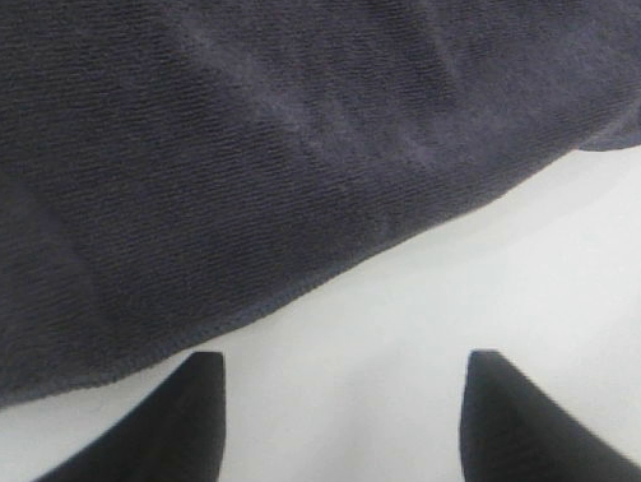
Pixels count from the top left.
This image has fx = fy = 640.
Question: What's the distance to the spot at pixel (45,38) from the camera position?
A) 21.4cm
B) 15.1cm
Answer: B) 15.1cm

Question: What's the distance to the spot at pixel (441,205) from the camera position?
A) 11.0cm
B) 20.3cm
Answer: B) 20.3cm

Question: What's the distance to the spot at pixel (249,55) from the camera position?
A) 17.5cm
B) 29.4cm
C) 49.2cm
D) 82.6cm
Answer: A) 17.5cm

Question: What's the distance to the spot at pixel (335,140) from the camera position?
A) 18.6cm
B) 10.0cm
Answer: A) 18.6cm

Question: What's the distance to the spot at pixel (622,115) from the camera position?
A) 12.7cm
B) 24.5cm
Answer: B) 24.5cm

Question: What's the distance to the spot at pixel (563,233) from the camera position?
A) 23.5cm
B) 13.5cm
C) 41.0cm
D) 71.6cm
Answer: A) 23.5cm

